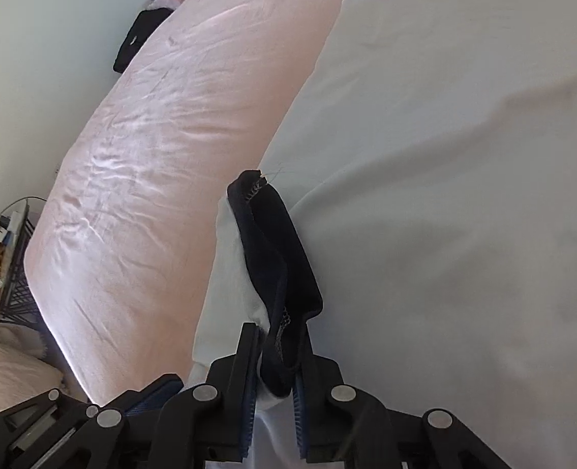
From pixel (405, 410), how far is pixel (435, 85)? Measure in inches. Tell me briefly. The distance from pixel (405, 410) to pixel (435, 85) is 6.4 inches.
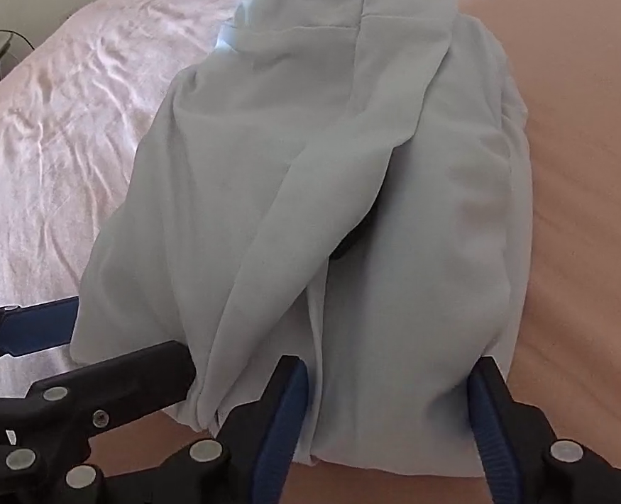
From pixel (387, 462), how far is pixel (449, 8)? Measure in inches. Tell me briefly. The distance from pixel (387, 462) to pixel (449, 8) is 5.8 inches.
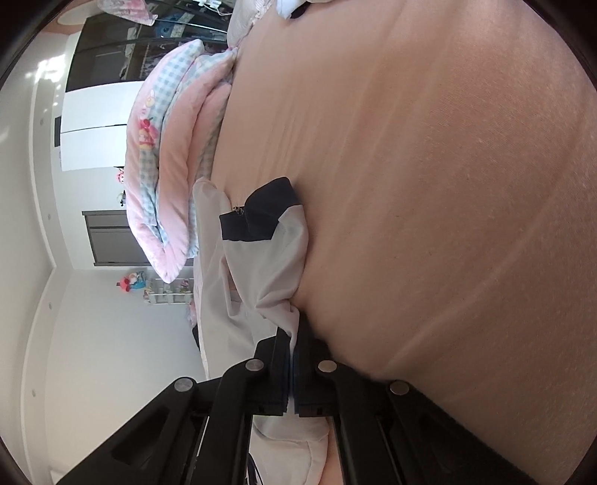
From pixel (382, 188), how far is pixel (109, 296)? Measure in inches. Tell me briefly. The distance from pixel (382, 188) to pixel (109, 296) is 121.7 inches.
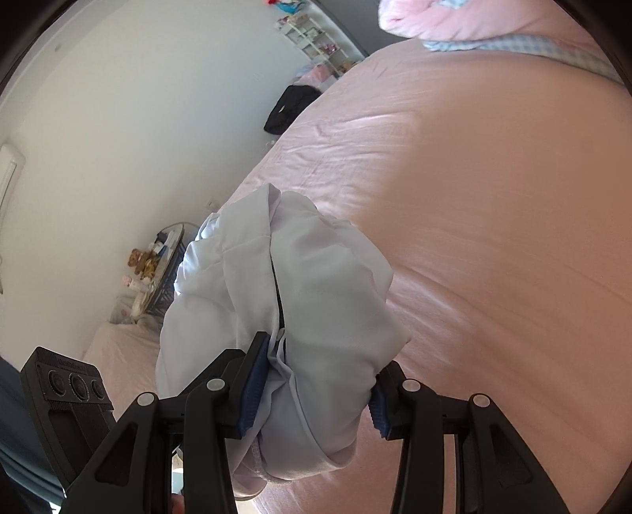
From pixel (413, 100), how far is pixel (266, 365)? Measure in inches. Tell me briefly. The distance from pixel (413, 100) to pixel (266, 365) is 19.8 inches.
